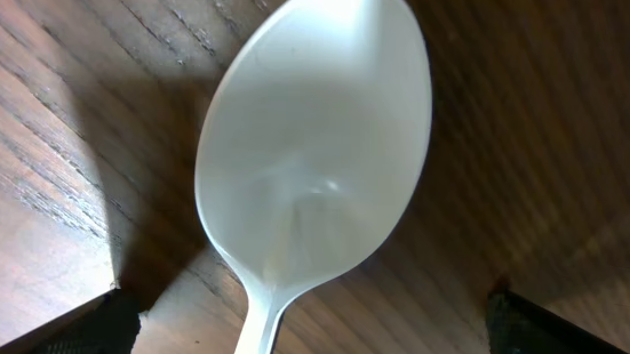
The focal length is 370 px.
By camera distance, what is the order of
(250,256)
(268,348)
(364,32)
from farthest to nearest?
1. (268,348)
2. (250,256)
3. (364,32)

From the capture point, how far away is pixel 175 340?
0.339ft

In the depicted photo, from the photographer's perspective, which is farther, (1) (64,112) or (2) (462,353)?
(2) (462,353)

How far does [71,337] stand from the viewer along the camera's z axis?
70mm

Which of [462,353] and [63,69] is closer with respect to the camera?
[63,69]

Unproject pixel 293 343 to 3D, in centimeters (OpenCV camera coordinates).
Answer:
(-0.6, 4.7, 10.4)

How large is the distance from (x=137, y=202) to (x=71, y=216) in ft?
0.054

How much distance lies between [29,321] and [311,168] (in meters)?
0.093

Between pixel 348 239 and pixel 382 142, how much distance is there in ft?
0.073

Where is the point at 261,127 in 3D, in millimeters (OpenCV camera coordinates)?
(-10, -9, 67)

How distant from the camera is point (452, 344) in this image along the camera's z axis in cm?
10.5

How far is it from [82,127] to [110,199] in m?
0.017

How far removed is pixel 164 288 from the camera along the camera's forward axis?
0.093m

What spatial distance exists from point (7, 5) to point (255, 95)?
0.143 ft

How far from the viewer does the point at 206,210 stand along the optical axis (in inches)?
2.88

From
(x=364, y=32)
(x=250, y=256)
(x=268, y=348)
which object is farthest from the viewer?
(x=268, y=348)

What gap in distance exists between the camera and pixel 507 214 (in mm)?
82

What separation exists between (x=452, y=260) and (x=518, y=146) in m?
0.031

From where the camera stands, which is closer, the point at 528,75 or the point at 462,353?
the point at 528,75

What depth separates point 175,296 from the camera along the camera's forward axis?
0.310ft

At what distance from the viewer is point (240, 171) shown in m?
0.071

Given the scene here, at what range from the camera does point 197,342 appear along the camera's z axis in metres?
0.104

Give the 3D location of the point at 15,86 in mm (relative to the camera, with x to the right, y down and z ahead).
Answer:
(-56, -17, 67)
